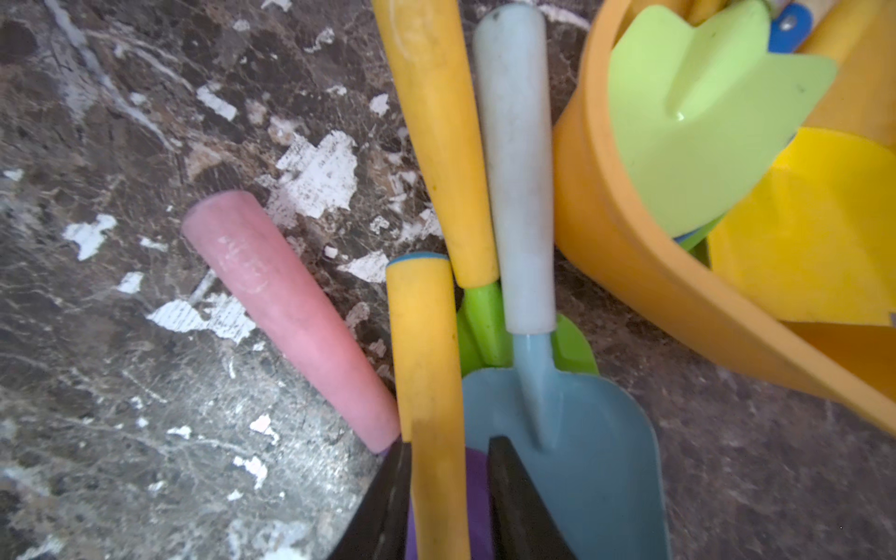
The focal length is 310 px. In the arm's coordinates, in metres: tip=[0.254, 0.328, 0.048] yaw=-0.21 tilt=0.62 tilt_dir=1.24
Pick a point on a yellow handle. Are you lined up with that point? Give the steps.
Yellow handle: at (421, 31)
Going straight down, the gripper lands at: (445, 459)
Offset right in the picture ≈ -0.010 m
Offset up in the picture ≈ 0.115 m
Picture right, in the arm's axes = (cos(yaw), sin(yaw)) = (cos(-0.21), sin(-0.21)) = (0.978, -0.208)
Picture up, in the arm's axes = (-sin(yaw), cos(yaw)) = (0.208, 0.978)
Move = offset right × picture right + offset up × picture up = -0.010 × (0.978, -0.208) + 0.115 × (0.208, 0.978) = (0.014, 0.115) m
New position = tip + move = (0.254, 0.328) + (0.014, 0.115) = (0.268, 0.443) m
Distance to move = √(0.014² + 0.115²) = 0.116 m
Lined up (within 0.02 m)? 0.116 ≥ 0.02, so no
